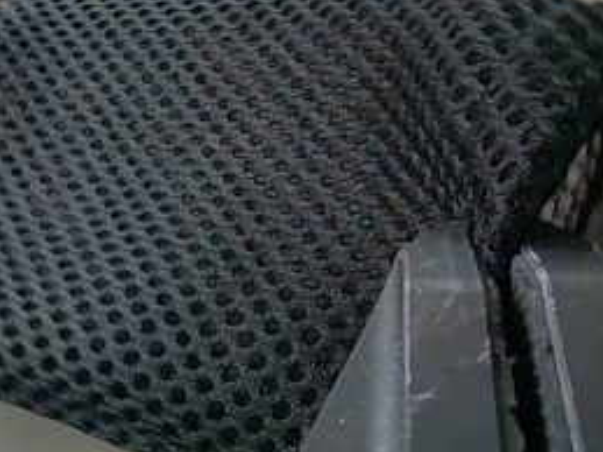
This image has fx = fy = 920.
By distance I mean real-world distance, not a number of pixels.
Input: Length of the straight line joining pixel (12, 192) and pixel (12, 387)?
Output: Best guess: 3.2 centimeters.
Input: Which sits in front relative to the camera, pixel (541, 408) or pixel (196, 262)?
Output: Pixel (541, 408), by the look of it.
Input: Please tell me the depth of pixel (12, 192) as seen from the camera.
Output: Maybe 14.5 centimeters.
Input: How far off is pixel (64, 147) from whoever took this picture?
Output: Pixel (64, 147) sits about 14.7 centimeters away.
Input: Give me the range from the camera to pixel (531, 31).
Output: Its depth is about 10.9 centimeters.
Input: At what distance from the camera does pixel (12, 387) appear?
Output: Pixel (12, 387) sits about 12.8 centimeters away.
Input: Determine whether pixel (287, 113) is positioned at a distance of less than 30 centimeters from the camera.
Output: yes
